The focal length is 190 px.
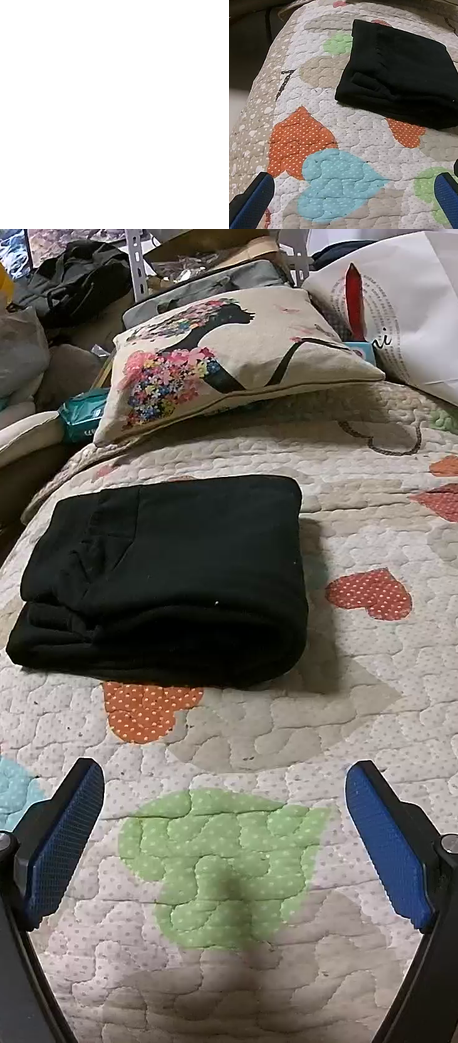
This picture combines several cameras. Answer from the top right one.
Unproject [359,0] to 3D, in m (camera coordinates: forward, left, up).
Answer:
(0.457, -0.039, 0.315)

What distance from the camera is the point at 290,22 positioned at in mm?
421

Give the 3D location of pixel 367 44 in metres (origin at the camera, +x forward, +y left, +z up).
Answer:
(0.266, -0.034, 0.102)

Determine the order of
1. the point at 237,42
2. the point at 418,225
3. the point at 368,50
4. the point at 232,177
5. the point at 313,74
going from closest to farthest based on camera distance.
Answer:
the point at 418,225
the point at 232,177
the point at 368,50
the point at 313,74
the point at 237,42

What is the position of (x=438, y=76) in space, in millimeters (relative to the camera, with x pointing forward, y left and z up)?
(259, -143, 59)

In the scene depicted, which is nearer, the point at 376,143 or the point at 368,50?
the point at 376,143

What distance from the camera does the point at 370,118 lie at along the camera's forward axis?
10.18 inches

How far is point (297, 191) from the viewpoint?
0.626 feet

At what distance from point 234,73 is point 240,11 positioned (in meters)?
0.357

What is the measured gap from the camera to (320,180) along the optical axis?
0.200m

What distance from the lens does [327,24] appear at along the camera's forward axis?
15.57 inches

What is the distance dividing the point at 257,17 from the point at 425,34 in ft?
3.669

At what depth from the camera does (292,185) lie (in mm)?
194

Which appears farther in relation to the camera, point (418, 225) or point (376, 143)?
point (376, 143)

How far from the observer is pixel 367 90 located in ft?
0.825

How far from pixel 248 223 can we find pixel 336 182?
0.134 metres

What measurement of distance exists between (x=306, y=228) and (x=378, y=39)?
281 millimetres

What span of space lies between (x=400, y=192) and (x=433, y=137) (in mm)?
109

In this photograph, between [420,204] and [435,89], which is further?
[435,89]

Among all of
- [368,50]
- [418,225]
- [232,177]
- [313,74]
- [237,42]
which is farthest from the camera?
[237,42]

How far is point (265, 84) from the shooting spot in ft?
0.988

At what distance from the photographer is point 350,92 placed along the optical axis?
249 mm

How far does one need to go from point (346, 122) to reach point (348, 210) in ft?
0.367
